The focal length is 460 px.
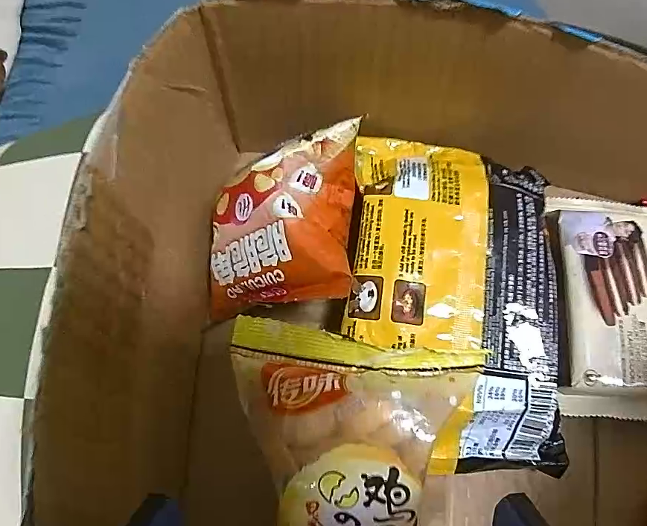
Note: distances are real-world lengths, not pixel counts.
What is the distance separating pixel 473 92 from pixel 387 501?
17.6cm

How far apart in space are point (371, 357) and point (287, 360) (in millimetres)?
28

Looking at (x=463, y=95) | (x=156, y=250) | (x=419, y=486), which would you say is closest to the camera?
(x=419, y=486)

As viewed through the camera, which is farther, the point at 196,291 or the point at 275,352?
the point at 196,291

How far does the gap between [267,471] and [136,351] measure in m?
0.08

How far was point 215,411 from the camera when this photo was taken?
19.1 cm

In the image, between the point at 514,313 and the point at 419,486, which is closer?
the point at 419,486

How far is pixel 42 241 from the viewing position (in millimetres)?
225

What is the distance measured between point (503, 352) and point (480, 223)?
55 millimetres

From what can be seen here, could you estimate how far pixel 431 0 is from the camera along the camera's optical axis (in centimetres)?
15.7

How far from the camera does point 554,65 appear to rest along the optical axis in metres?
0.17

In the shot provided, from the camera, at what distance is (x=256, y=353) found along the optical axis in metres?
0.15

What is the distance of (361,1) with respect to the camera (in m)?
0.16

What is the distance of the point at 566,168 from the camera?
0.750 ft

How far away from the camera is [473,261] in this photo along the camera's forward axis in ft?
0.60

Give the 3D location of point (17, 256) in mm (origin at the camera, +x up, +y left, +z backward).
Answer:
(14, 175, -222)

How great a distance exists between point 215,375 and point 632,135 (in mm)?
242

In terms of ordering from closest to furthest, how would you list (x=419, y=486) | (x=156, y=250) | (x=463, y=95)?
1. (x=419, y=486)
2. (x=156, y=250)
3. (x=463, y=95)

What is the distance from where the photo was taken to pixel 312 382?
145mm

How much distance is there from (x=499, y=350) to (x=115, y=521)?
0.16m

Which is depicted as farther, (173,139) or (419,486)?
(173,139)

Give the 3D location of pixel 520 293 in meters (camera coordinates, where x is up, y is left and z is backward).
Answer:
(-0.010, -0.083, -0.182)

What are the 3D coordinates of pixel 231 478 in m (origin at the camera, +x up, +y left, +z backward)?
(-0.092, 0.041, -0.179)
